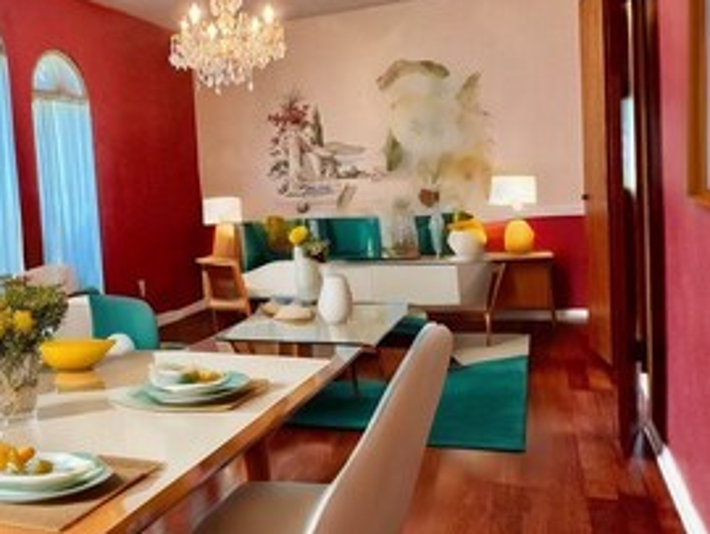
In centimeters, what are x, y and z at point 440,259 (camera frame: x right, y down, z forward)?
(59, -7, 623)

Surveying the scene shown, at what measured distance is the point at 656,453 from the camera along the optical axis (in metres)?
3.64

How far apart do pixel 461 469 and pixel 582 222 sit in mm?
3795

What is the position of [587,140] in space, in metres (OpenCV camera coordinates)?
(1.38, -0.79, 5.25)

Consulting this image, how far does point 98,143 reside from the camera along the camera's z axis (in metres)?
5.95

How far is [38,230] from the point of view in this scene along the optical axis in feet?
16.9

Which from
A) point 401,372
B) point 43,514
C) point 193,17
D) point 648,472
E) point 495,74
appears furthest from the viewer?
point 495,74

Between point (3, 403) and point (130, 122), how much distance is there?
5188mm

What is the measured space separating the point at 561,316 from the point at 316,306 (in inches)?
124

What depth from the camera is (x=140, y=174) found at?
21.6 feet

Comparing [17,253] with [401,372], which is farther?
[17,253]

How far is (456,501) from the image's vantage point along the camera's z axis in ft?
10.5

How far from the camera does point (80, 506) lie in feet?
3.96

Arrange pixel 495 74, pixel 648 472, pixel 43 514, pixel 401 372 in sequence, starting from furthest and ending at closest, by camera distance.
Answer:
pixel 495 74 > pixel 648 472 > pixel 401 372 > pixel 43 514

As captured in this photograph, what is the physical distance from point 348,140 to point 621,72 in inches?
152

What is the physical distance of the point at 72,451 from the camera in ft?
4.86

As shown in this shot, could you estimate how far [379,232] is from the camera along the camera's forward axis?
275 inches

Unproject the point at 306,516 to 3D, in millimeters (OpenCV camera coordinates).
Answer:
(-126, 572, 1882)

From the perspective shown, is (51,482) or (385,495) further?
(385,495)

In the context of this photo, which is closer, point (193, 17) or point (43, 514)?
point (43, 514)

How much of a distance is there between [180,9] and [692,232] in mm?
4778

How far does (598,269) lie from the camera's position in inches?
194

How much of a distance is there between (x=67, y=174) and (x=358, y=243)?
8.42 feet
